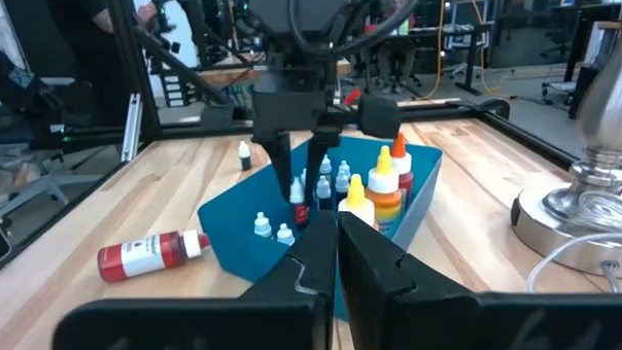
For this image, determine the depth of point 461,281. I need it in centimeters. 30.6 cm
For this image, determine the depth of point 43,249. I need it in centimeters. 38.5 cm
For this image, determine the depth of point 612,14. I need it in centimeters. 277.9 cm
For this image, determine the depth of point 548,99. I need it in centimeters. 342.4 cm
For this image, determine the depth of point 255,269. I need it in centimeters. 30.4 cm
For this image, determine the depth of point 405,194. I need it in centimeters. 32.4 cm
